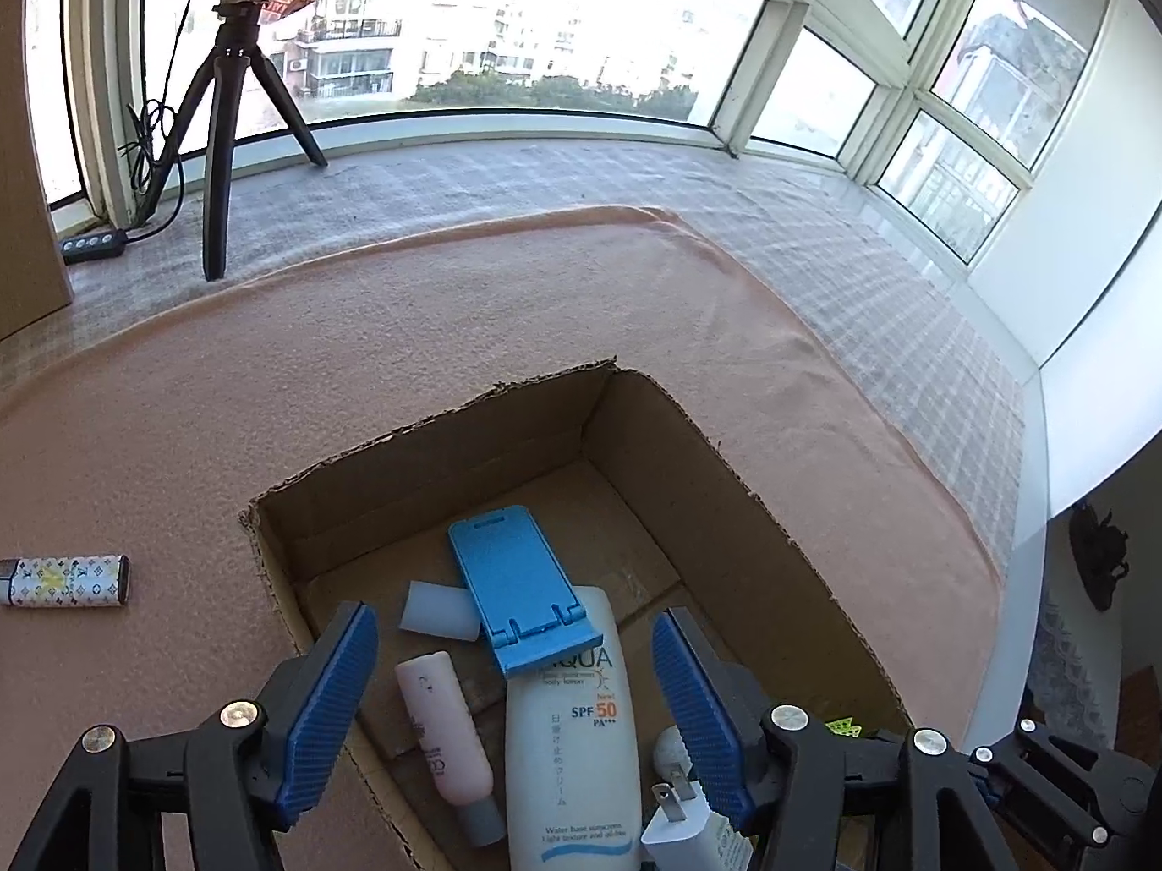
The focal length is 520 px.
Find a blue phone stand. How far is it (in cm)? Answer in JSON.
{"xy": [519, 590], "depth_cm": 19.0}
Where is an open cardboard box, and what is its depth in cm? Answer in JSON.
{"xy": [478, 462], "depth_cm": 21.5}
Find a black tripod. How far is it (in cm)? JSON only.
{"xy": [226, 115], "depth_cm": 23.9}
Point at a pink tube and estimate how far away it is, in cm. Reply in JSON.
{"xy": [440, 732], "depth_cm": 15.6}
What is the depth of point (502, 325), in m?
0.313
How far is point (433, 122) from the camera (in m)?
0.467
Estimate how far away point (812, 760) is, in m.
0.060
